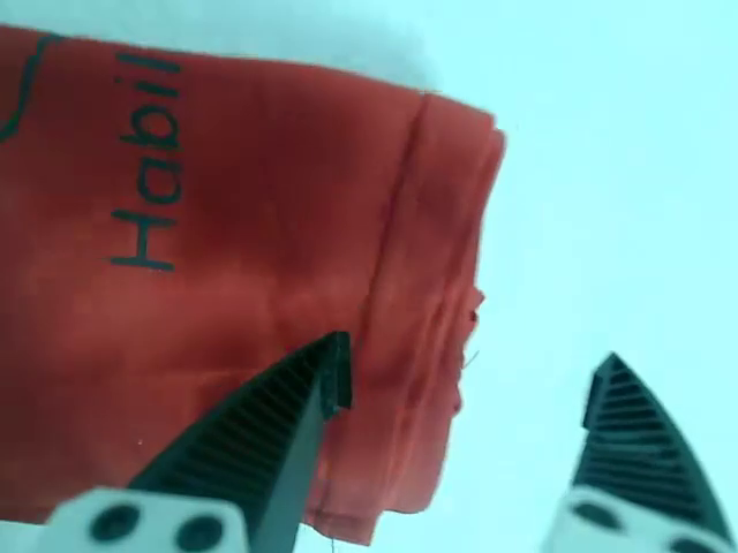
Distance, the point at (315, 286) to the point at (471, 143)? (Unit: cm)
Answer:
roughly 5.7 cm
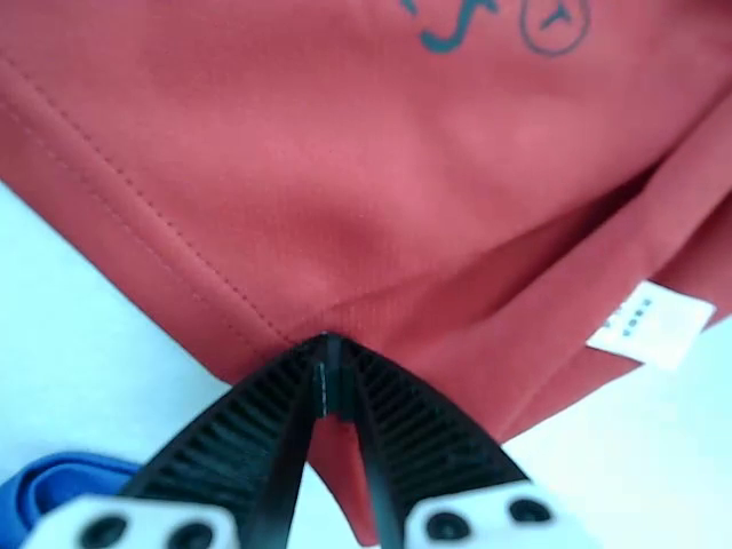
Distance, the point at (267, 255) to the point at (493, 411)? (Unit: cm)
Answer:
roughly 7.6 cm
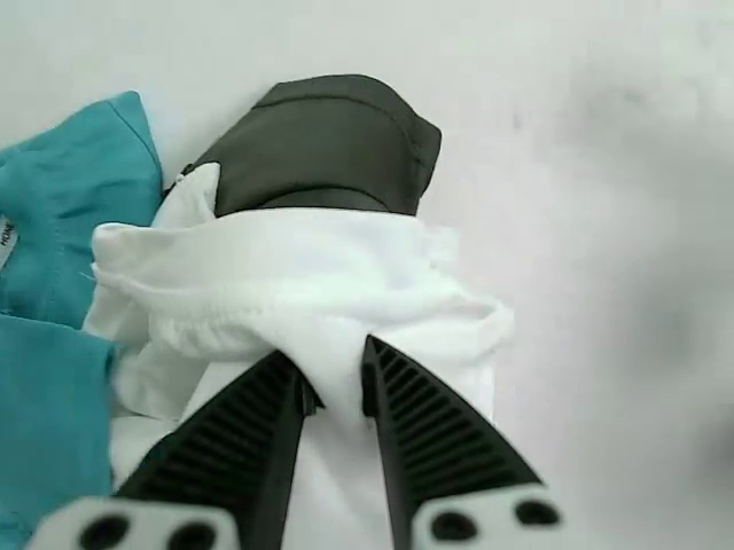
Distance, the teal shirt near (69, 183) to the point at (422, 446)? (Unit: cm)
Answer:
roughly 22.3 cm
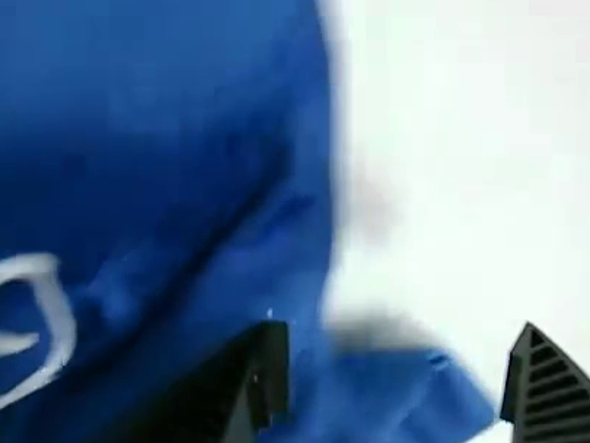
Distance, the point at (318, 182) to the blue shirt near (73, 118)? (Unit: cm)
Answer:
roughly 4.5 cm
